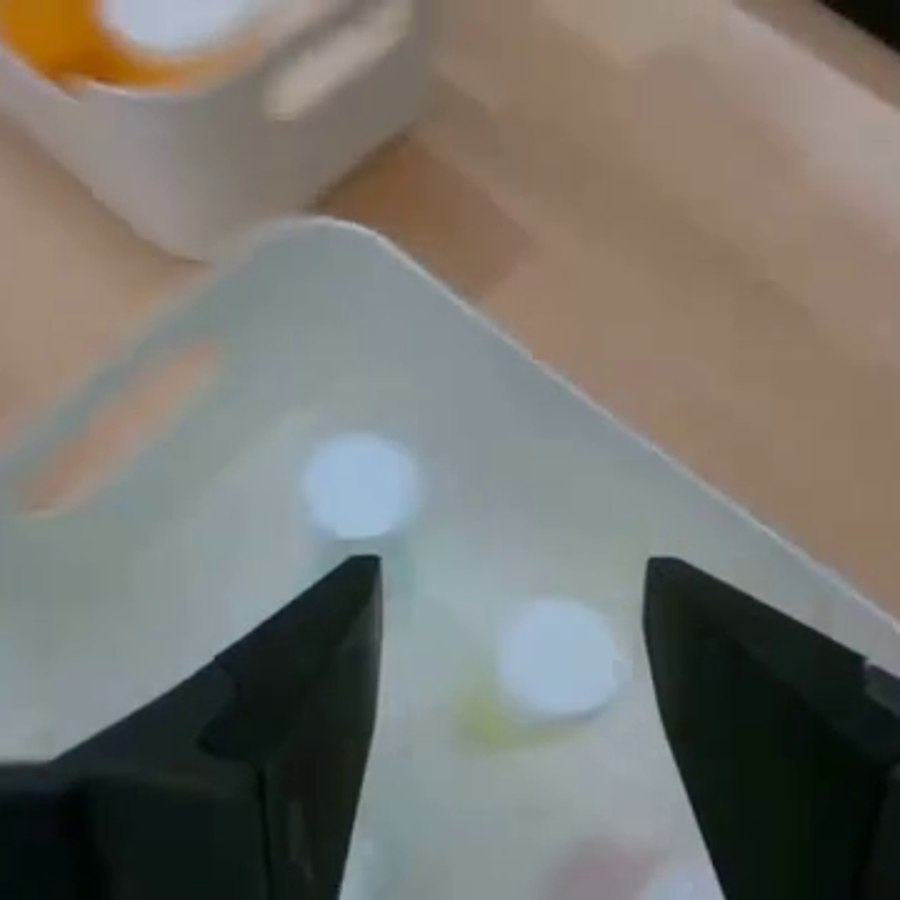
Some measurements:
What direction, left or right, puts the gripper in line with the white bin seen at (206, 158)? left
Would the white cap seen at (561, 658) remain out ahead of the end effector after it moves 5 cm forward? Yes.
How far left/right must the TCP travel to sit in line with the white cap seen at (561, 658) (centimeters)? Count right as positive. 1.9
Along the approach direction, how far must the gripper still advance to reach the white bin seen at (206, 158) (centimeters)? 14.8
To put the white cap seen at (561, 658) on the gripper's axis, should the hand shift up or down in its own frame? down
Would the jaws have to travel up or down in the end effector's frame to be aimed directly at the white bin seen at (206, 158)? up
